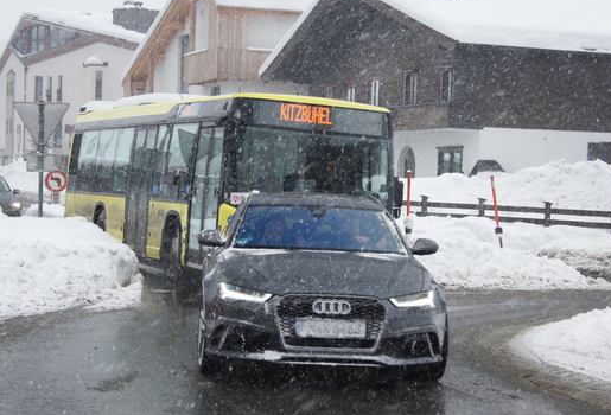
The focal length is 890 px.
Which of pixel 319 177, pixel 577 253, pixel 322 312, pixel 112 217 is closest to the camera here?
pixel 322 312

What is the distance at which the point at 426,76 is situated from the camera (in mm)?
36878

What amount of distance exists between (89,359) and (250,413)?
2.33m

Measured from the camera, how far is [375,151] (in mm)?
13209

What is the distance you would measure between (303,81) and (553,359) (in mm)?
36881

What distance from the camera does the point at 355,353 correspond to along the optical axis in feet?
20.7

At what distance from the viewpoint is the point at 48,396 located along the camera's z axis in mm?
6269

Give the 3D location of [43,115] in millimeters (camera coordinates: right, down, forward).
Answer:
(-5384, -1888, 18346)

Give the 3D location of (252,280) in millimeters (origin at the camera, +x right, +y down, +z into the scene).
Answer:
(-392, 536, 6516)

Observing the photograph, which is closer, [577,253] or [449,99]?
[577,253]

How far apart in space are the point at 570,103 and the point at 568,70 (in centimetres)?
134

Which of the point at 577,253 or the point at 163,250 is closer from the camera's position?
the point at 163,250

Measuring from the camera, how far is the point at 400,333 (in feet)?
20.9

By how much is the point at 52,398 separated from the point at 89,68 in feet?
195

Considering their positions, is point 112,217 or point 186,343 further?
point 112,217

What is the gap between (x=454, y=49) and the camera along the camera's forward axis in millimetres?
33375

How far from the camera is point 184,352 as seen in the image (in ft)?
26.6

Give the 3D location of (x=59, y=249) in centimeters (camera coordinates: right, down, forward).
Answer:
(-337, 58, 1223)

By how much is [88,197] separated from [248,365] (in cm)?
1276

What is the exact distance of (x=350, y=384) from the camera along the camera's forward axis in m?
6.89

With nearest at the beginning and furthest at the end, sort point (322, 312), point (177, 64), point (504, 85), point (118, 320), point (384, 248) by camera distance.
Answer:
point (322, 312)
point (384, 248)
point (118, 320)
point (504, 85)
point (177, 64)

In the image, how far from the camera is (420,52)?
37302 mm

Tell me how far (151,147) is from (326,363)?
32.1 feet
